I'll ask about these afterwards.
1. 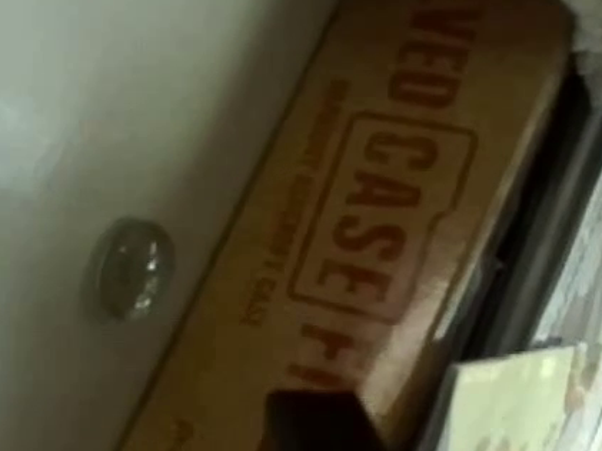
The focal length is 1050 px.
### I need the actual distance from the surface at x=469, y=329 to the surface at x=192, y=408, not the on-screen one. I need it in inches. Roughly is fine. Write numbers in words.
three inches

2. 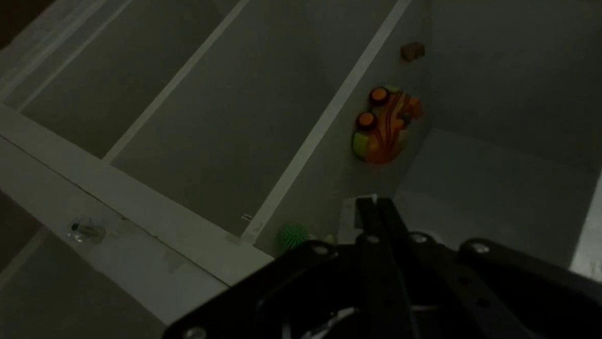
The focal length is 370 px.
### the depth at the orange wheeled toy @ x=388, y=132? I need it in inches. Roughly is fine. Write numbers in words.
twenty-one inches

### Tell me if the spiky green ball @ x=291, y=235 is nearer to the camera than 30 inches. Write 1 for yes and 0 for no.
1

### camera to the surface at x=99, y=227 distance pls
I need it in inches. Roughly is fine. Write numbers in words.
seventeen inches

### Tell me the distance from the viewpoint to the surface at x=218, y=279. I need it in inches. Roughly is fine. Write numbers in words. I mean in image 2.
fifteen inches

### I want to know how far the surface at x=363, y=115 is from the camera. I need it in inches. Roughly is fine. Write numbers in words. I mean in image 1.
ten inches

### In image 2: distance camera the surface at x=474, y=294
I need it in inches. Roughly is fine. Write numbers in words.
four inches

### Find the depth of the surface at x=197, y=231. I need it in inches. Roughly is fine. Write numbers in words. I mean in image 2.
sixteen inches

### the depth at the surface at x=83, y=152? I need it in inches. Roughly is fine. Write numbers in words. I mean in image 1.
seven inches

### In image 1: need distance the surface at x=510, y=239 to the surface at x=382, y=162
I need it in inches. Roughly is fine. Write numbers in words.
two inches

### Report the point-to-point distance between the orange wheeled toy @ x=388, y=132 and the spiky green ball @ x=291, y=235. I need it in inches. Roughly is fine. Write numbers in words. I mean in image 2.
eight inches

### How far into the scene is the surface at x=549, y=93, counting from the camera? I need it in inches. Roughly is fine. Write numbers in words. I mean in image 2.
twenty-five inches

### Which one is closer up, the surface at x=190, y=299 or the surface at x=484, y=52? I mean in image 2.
the surface at x=190, y=299

